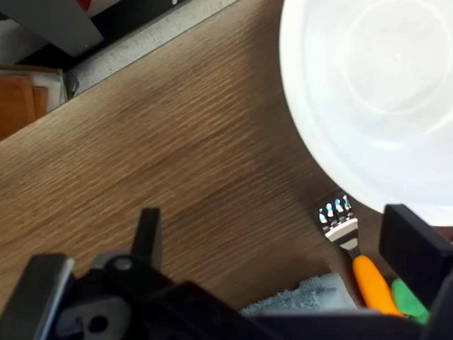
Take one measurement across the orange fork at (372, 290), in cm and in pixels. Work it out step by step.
True span ~ 2.2 cm
Edges: (361, 296), (387, 283)
Apparent span = sqrt((387 - 361)**2 + (296 - 283)**2) = 29 px
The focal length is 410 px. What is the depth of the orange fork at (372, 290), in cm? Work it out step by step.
Depth = focal length * true span / apparent span = 410 * 2.2 / 29 = 31.1 cm
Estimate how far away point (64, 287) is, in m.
0.103
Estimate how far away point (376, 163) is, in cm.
27.4
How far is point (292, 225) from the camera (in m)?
0.313
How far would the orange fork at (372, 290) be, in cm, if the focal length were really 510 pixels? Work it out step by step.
Depth = focal length * true span / apparent span = 510 * 2.2 / 29 = 38.7 cm
